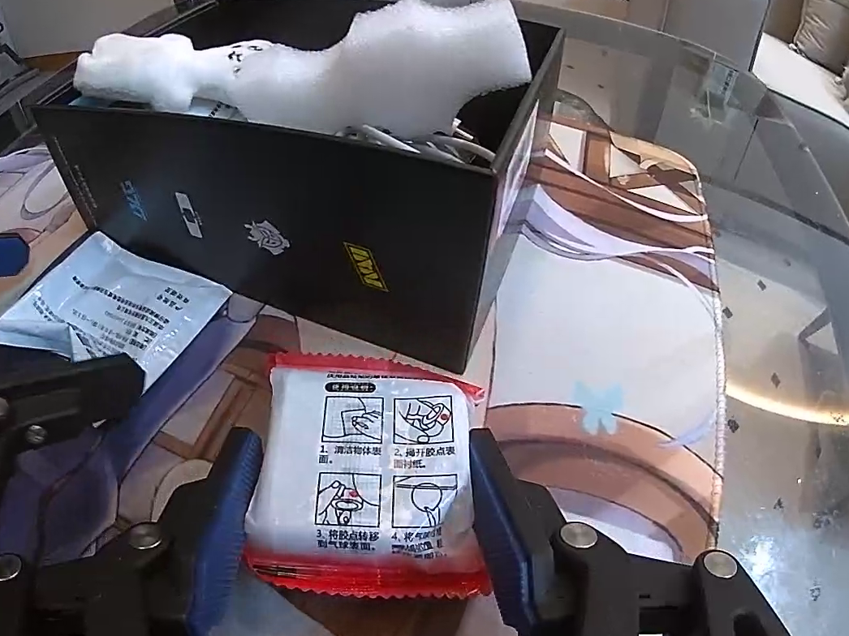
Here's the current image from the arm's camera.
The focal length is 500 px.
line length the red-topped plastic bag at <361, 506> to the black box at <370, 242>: 6.5 cm.
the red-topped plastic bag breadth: 4.6 cm.
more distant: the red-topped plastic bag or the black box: The black box.
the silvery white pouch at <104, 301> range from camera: 17.3 cm.
